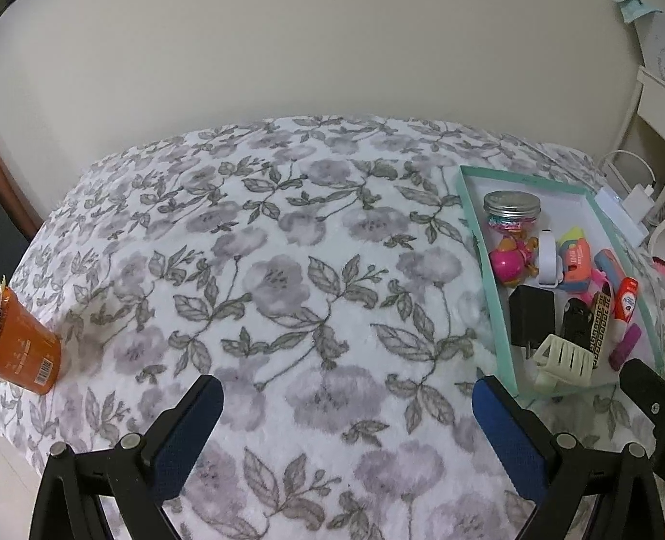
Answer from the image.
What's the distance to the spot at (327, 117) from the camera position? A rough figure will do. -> It's roughly 0.51m from the lens.
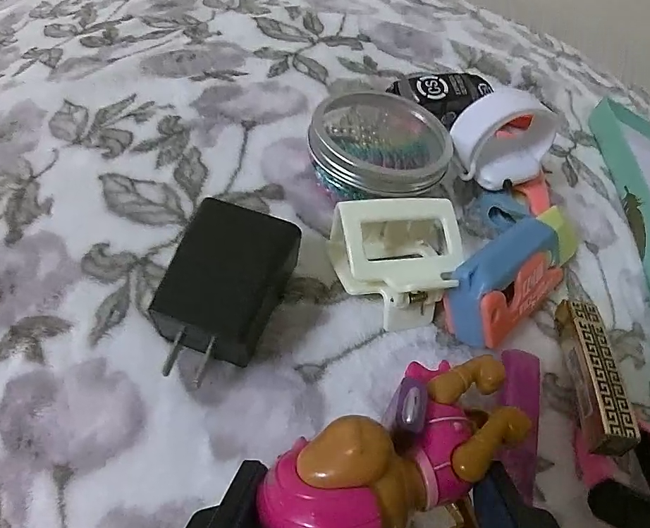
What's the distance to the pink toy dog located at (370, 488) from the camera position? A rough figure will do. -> It's roughly 0.09m from the lens.
